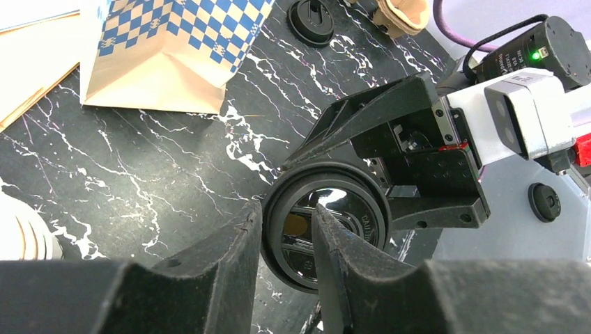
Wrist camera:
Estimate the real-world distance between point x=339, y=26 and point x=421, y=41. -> Point x=339, y=26 and point x=421, y=41 sit about 21.6 cm from each other.
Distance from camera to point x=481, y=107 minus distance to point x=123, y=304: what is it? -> Point x=481, y=107 sits deeper in the scene than point x=123, y=304, by 16.5 cm.
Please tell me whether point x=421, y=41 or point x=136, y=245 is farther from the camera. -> Depth comparison of point x=421, y=41 and point x=136, y=245: the farther is point x=421, y=41.
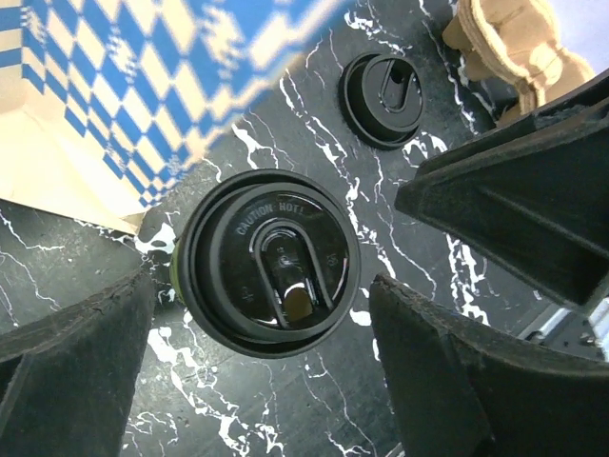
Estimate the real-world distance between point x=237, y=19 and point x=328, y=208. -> Point x=237, y=19 and point x=328, y=208 sit about 12.7 cm from each other.
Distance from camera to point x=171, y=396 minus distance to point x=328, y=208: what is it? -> Point x=171, y=396 sits deeper in the scene than point x=328, y=208, by 7.3 cm.
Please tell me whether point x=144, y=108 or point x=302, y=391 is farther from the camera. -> Depth comparison of point x=144, y=108 and point x=302, y=391: the farther is point x=302, y=391.
